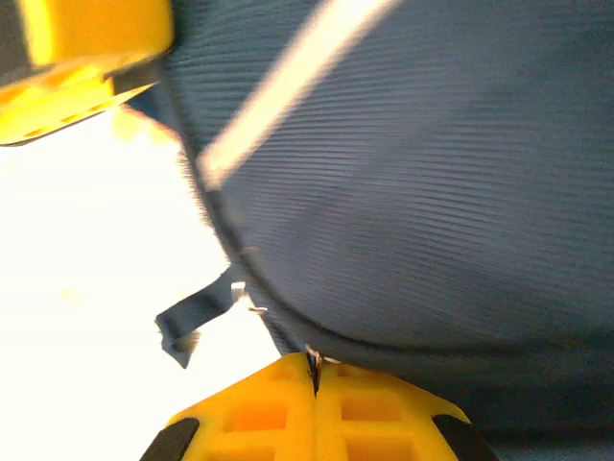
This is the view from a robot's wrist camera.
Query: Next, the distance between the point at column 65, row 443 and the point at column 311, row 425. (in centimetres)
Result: 34.7 cm.
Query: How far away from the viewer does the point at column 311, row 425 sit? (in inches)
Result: 2.4 in.
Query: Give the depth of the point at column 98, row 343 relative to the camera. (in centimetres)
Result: 30.0 cm.
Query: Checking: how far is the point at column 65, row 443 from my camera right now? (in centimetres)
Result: 30.4 cm.
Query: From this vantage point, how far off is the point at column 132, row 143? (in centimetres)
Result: 30.6 cm.
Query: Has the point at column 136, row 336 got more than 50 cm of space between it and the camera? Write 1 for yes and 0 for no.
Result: 0
